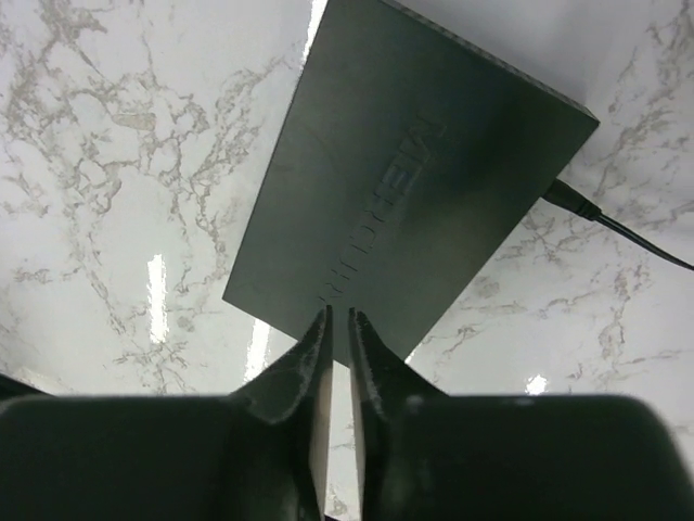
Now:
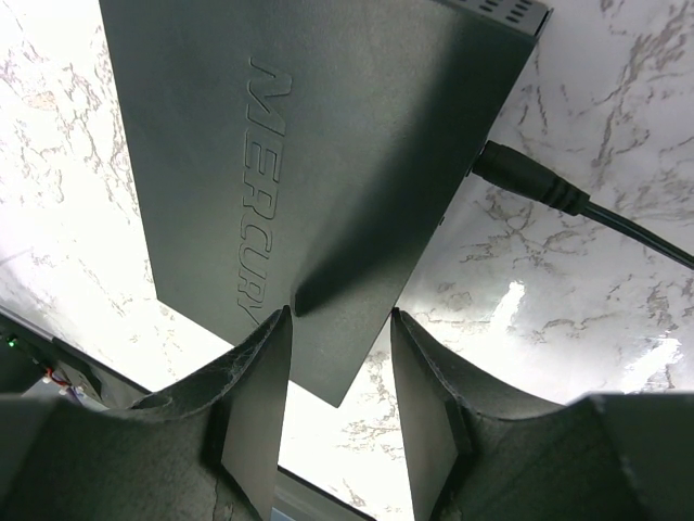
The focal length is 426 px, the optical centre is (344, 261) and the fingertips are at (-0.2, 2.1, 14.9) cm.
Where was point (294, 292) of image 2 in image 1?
[376, 285]
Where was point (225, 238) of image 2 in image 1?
[332, 236]
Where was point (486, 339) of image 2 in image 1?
[504, 319]
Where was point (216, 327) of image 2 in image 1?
[279, 323]
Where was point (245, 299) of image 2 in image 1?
[328, 290]
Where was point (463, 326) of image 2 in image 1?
[488, 310]
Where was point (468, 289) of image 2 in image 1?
[498, 280]
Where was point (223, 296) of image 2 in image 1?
[305, 290]
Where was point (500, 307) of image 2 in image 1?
[519, 293]
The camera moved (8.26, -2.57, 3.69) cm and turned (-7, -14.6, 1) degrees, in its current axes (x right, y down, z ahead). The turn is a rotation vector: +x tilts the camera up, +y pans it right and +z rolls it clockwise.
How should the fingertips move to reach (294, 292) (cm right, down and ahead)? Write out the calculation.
Match in image 1: (376, 285)
Lens distortion: small
Without the rotation = (376, 285) rotated by (7, 14.6, -1) degrees = (490, 231)
Disparity in x = 490 − 294 = 196 px
Pixels from centre = 490 − 344 = 146 px
Depth = (focal length × move right − pixels from centre × move ahead) ÷ disparity = (426 × 8.26 − 146 × 3.69) ÷ 196 = (3518.76 − 538.74) ÷ 196 = 2980.02 ÷ 196 = 15.2 cm
Right of the camera = (x − centre x) × depth ÷ focal length = (294 − 344) × 15.2 ÷ 426 = -1.8 cm
Down from the camera = (y − centre y) × depth ÷ focal length = (292 − 261) × 15.2 ÷ 426 = 1.1 cm
Offset = (right, down, depth) − fingertips = (-1.8, 1.1, 15.2) − (-0.2, 2.1, 14.9) = (-1.6, -1.0, 0.3) cm
Between the fingers? maybe
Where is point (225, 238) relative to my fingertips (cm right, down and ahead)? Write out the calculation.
Match in image 1: (332, 236)
Lens distortion: small
Without the rotation = (332, 236) rotated by (7, 14.6, -1) degrees = (442, 181)
Disparity in x = 442 − 225 = 217 px
Pixels from centre = 442 − 344 = 98 px
Depth = (focal length × move right − pixels from centre × move ahead) ÷ disparity = (426 × 8.26 − 98 × 3.69) ÷ 217 = (3518.76 − 361.62) ÷ 217 = 3157.14 ÷ 217 = 14.5 cm
Right of the camera = (x − centre x) × depth ÷ focal length = (225 − 344) × 14.5 ÷ 426 = -4.1 cm
Down from the camera = (y − centre y) × depth ÷ focal length = (238 − 261) × 14.5 ÷ 426 = -0.8 cm
Offset = (right, down, depth) − fingertips = (-4.1, -0.8, 14.5) − (-0.2, 2.1, 14.9) = (-3.9, -2.9, -0.4) cm
Between the fingers? no
